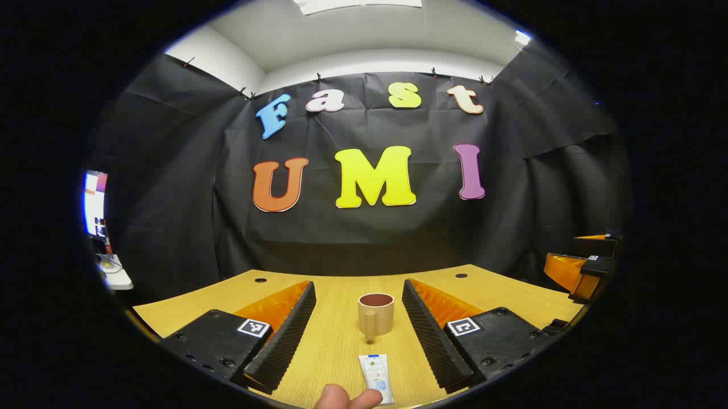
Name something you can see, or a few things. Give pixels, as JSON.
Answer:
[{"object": "pale wooden desktop", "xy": [187, 307]}, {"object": "white toothpaste tube", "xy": [376, 375]}, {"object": "beige ceramic cup", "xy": [375, 313]}]

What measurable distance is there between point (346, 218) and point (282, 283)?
392 mm

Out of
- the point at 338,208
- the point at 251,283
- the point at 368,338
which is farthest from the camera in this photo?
the point at 338,208

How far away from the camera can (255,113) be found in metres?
0.83

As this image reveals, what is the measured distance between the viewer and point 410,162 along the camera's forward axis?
749mm

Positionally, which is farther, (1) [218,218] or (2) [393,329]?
(1) [218,218]

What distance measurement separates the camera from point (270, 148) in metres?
0.79

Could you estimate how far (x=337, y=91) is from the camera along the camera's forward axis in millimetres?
819

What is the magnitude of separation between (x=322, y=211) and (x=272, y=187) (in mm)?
274

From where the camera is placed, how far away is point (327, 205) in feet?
2.46

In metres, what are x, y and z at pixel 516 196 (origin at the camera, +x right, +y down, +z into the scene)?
(0.738, -0.070, 0.629)

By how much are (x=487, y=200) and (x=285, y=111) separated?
1.17 metres

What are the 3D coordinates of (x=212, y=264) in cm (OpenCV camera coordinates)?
(-74.4, 31.4, 63.9)

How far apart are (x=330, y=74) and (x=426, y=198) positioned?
105.7cm

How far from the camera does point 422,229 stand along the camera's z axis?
0.73 m

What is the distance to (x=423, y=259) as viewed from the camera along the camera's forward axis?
72.7 cm

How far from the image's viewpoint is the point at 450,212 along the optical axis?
0.72 metres

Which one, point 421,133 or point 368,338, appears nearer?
point 368,338
